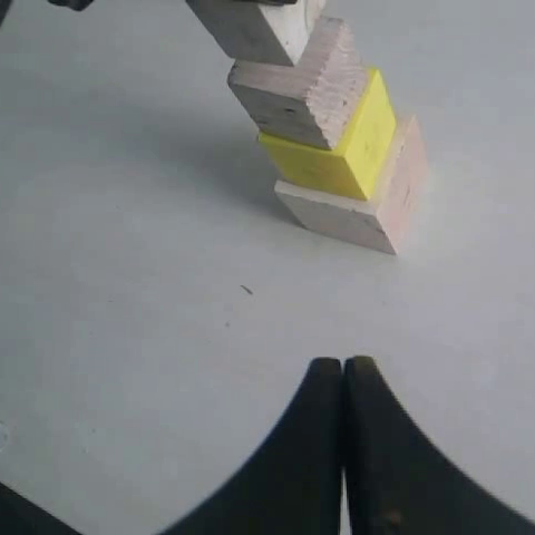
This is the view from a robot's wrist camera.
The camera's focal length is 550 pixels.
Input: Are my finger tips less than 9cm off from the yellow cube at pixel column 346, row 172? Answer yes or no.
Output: no
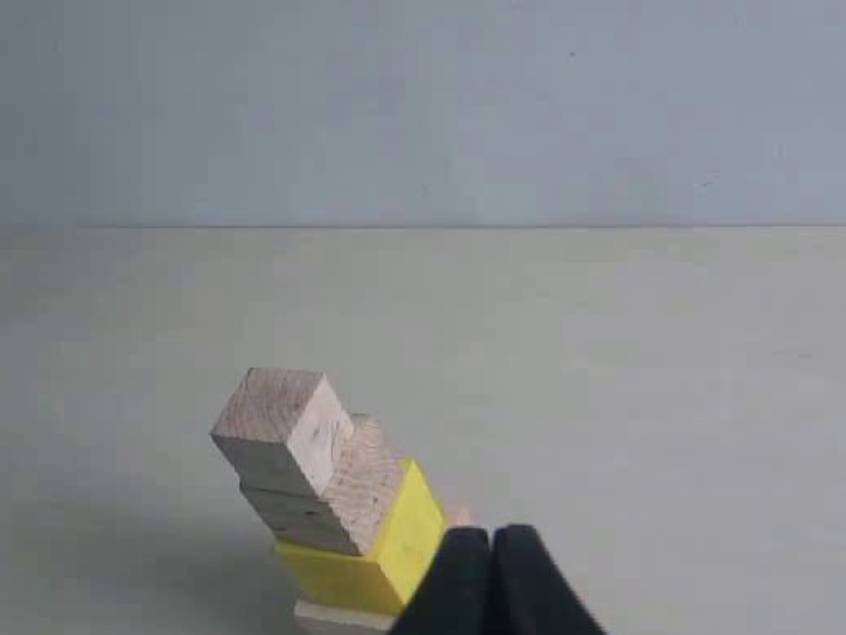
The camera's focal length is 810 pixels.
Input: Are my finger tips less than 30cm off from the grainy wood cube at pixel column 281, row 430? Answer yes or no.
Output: yes
